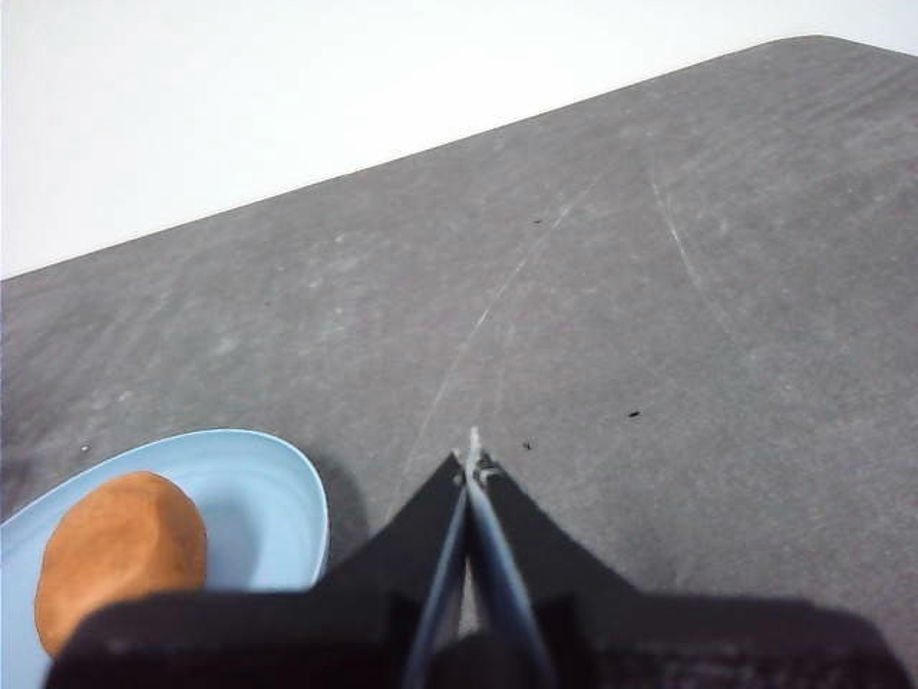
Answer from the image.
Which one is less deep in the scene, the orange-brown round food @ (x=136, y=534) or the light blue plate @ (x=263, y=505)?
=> Looks like the orange-brown round food.
